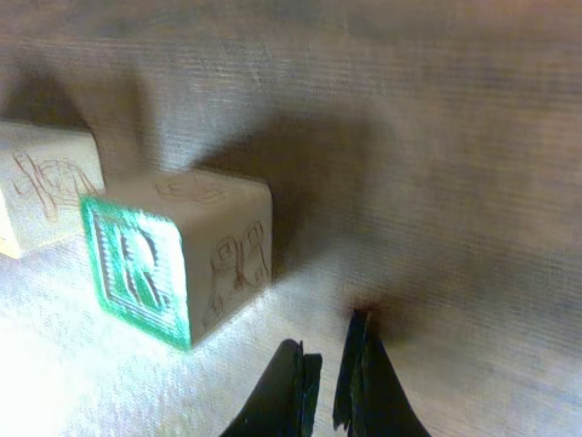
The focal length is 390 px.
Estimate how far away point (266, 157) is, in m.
0.09
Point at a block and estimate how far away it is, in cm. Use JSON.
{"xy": [180, 226], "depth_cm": 7.4}
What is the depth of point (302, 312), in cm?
10.4
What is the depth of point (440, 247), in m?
0.08
